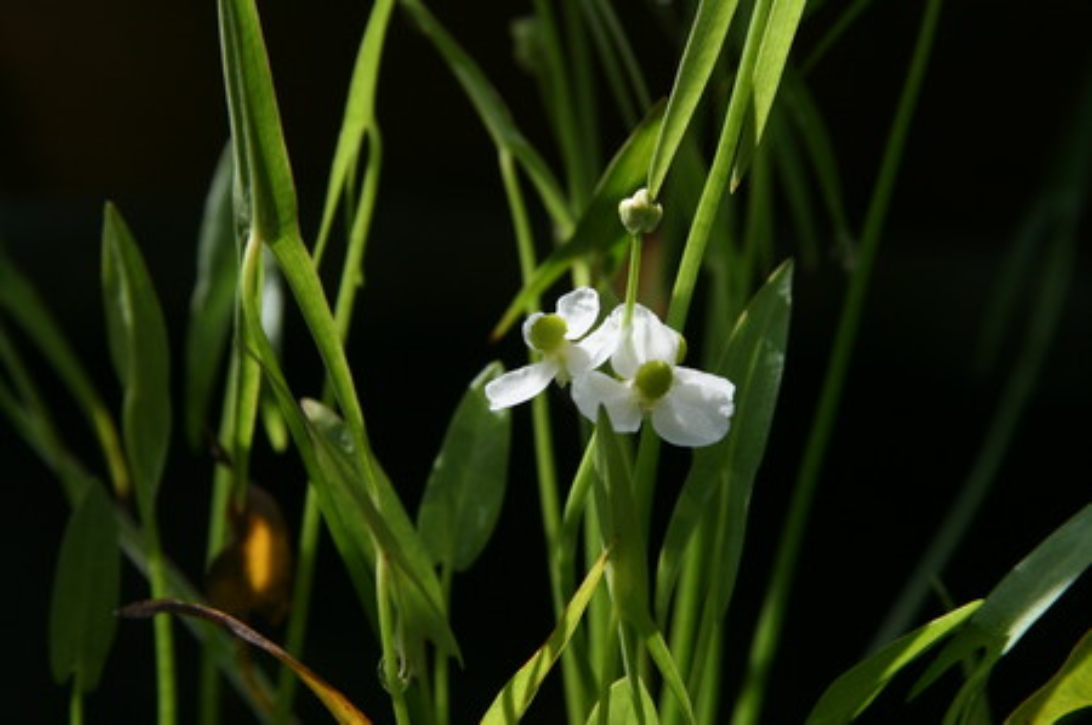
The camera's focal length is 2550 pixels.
max dimension of the green leaf at pixel (x=738, y=444): 5 cm
the green foliage at pixel (x=137, y=357) end-to-end length: 5 cm
width across the green leaf at pixel (x=738, y=444): 1 cm
the green foliage at pixel (x=137, y=357) width across: 1 cm
breadth of the white petal at pixel (x=695, y=410): 1 cm
dist the green leaf at pixel (x=738, y=444) to the green foliage at pixel (x=137, y=357): 10 cm
